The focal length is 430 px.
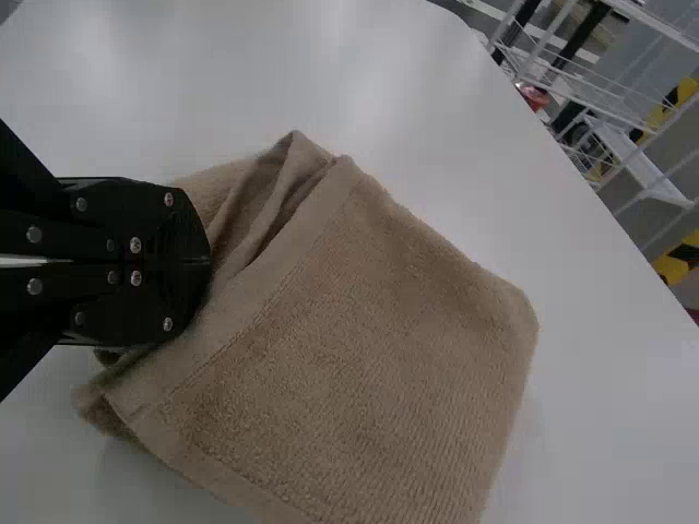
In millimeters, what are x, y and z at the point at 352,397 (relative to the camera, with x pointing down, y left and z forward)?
(68, 1, 210)

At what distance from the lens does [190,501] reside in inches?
6.99

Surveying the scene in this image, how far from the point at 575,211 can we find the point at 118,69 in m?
0.457

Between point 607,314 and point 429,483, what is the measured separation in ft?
0.828

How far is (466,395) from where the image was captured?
224mm

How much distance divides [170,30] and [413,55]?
1.107ft

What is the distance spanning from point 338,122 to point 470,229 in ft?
0.519

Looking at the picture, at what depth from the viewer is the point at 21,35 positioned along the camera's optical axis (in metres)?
0.310

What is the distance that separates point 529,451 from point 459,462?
0.209 ft

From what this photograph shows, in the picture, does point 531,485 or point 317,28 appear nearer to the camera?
point 531,485

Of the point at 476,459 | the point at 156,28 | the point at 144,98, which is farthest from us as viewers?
the point at 156,28

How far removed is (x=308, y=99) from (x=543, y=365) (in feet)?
1.010

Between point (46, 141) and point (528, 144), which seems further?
point (528, 144)

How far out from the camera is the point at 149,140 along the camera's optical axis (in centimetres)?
29.4

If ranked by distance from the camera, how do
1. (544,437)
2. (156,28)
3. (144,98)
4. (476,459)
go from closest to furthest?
(476,459) < (544,437) < (144,98) < (156,28)

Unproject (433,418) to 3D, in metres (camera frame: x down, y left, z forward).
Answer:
(0.079, -0.039, 0.212)

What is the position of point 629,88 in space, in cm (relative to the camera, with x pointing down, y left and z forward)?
(-82.8, -133.0, 205.9)

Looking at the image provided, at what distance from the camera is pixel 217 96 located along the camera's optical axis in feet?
1.176

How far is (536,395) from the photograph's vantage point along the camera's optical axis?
0.895 feet

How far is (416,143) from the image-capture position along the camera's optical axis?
43.8 cm

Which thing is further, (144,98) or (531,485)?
(144,98)

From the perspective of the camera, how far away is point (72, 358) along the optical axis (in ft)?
0.639

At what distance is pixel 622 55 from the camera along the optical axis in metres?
2.285
